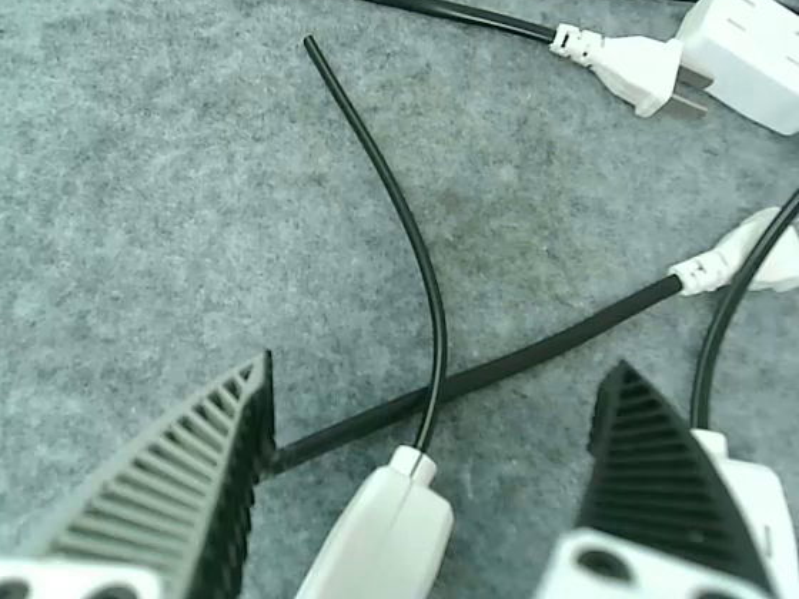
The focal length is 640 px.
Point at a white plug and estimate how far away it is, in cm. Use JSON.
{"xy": [381, 552], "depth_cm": 13.0}
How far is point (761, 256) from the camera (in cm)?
18.1
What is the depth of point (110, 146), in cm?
17.9
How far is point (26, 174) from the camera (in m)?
0.173
